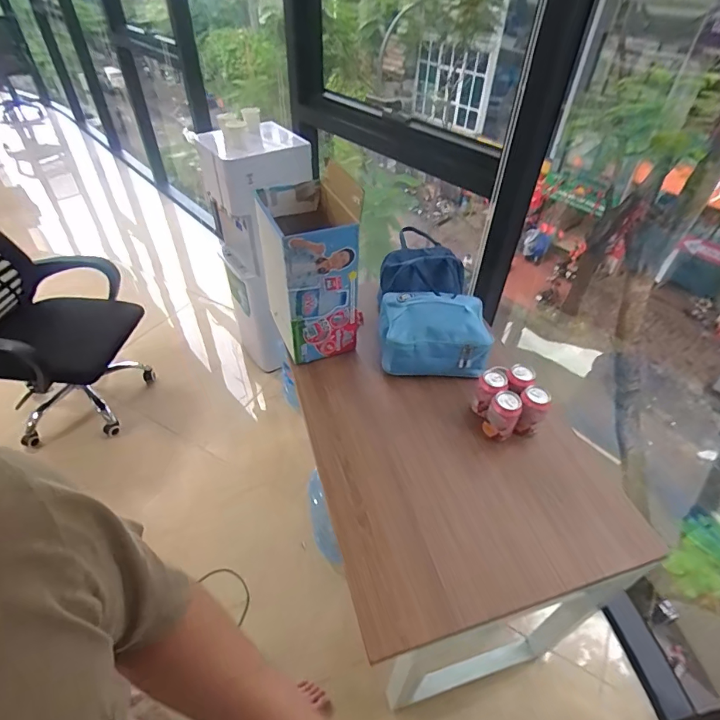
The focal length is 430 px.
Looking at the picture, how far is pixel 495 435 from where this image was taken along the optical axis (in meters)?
0.969

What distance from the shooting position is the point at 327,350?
1.127m

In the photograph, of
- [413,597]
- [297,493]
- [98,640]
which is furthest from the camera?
[297,493]

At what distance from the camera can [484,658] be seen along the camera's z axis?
4.178ft

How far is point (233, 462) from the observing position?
181.4 cm

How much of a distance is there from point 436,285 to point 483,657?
3.614 feet

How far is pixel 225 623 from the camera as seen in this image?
0.435 metres

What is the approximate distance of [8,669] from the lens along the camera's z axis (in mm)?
193

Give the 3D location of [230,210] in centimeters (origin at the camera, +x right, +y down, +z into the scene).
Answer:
(-48.1, -55.7, 160.8)

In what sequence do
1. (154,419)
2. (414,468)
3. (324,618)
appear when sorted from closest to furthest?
(414,468) < (324,618) < (154,419)

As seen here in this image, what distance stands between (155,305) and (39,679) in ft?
8.860

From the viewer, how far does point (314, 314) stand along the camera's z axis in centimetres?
103.6

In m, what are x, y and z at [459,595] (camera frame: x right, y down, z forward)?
(0.177, 0.417, 0.763)

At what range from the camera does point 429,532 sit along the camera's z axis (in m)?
0.841

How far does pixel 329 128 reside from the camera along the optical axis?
1.660m

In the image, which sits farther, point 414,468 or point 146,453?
point 146,453

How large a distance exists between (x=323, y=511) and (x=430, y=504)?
2.476ft

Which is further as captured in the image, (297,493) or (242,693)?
(297,493)

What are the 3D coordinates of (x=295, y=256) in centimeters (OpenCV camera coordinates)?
(-13.7, -22.2, 92.0)

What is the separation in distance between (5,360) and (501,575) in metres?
1.774

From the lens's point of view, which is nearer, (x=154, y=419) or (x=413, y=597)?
(x=413, y=597)

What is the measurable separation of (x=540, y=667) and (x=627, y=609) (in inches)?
22.77

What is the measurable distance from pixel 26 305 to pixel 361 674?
75.15 inches
